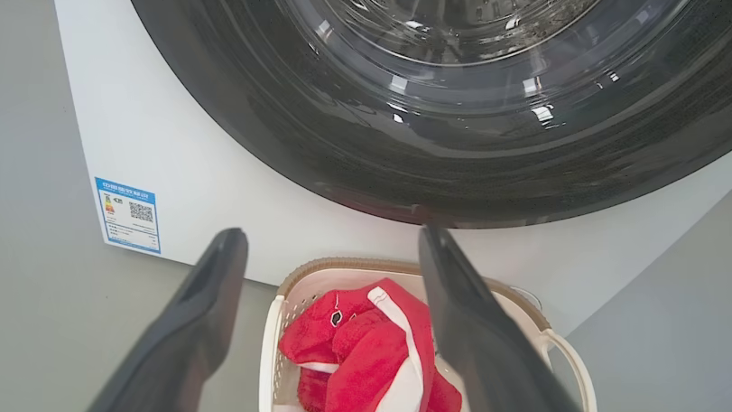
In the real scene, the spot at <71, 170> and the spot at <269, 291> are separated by 37 cm, point to point.
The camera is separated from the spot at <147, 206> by 49 cm.
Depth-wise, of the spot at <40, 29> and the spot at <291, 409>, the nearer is the spot at <291, 409>.
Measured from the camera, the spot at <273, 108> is 35 cm away.
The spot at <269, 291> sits 59 cm from the camera.
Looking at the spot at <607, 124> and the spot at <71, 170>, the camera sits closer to the spot at <607, 124>.
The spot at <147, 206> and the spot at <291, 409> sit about 28 cm from each other.
